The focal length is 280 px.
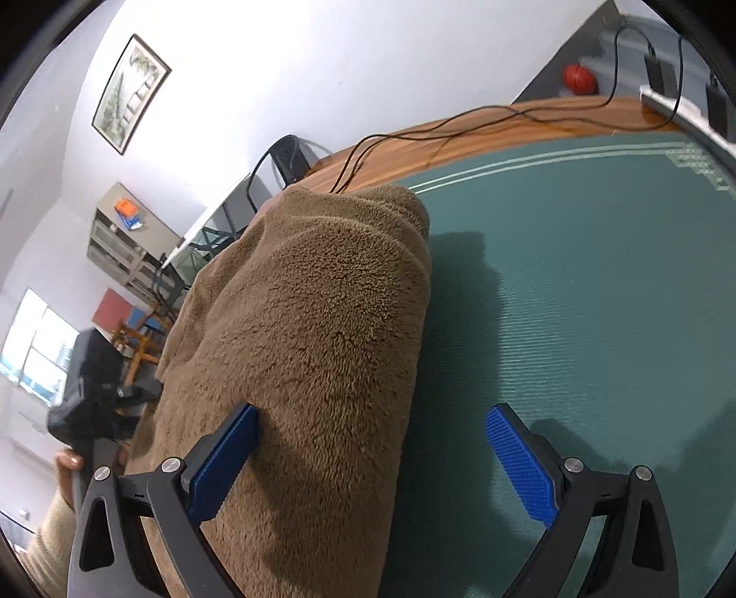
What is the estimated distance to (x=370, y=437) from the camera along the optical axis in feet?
0.34

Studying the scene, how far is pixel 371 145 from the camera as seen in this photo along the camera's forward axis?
1.504 feet

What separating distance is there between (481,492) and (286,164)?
1.99 m

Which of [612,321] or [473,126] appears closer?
[612,321]

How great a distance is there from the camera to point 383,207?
16.2cm

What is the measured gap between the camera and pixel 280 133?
1.51 m

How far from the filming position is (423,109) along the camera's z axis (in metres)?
1.28

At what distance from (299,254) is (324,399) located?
3.16 inches

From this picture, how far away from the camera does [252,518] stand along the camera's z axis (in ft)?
0.28

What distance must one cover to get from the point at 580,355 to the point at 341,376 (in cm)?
12.5

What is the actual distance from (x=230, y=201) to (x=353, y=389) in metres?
2.17

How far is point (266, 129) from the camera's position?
4.865 feet

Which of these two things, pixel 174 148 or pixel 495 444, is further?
pixel 174 148

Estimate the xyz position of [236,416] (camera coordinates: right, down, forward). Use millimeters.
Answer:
(-51, 33, 92)

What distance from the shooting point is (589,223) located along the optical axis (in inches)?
6.13

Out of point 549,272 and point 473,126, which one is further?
point 473,126

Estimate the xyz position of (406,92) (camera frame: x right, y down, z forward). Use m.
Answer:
(0.187, -1.320, 1.201)
